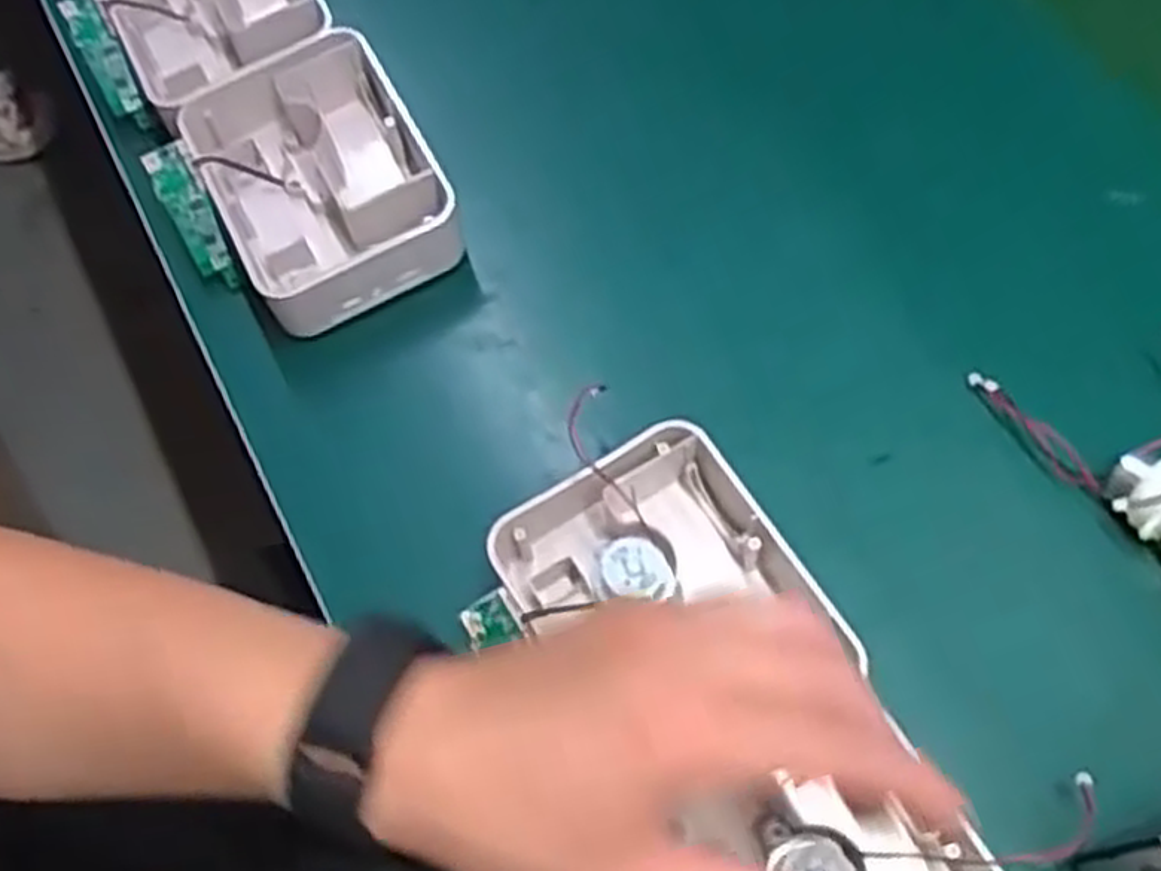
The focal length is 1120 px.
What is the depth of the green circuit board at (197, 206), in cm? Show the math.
Edges: (159, 147), (233, 290)
Physical span ≈ 7.8 cm
Span in the image = √((233 - 159)² + (290 - 147)²) = 161 px
Depth = focal length × physical span / span in the image = 1120 × 7.8 / 161 = 54.3 cm
